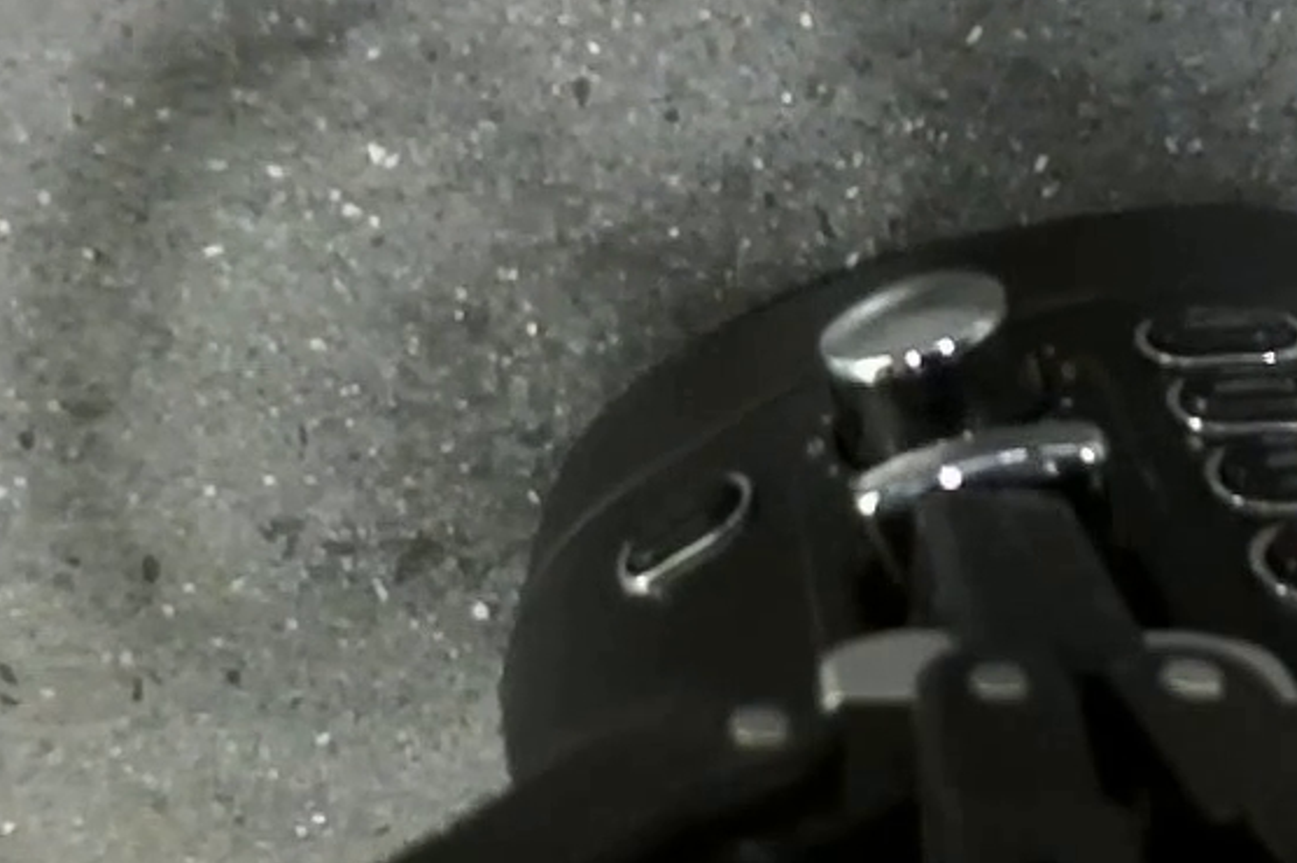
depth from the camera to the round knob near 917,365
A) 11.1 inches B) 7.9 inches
B
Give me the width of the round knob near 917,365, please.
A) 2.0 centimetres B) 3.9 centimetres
A
